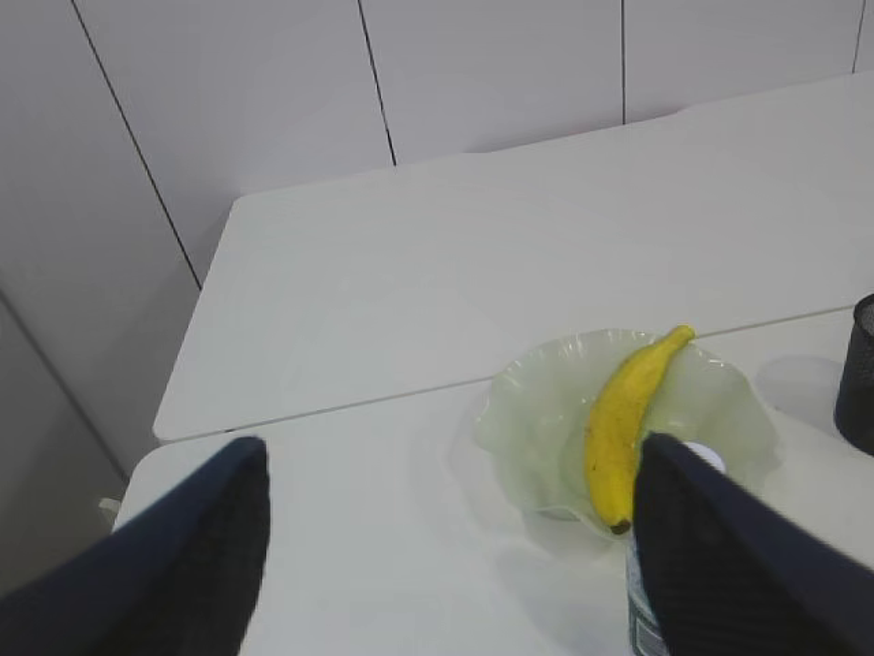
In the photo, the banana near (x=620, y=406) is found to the right of the gripper.
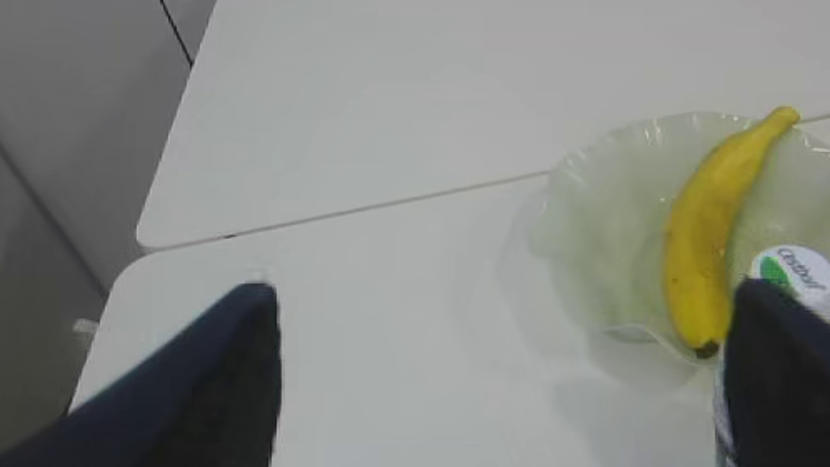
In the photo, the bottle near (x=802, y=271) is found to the right of the gripper.
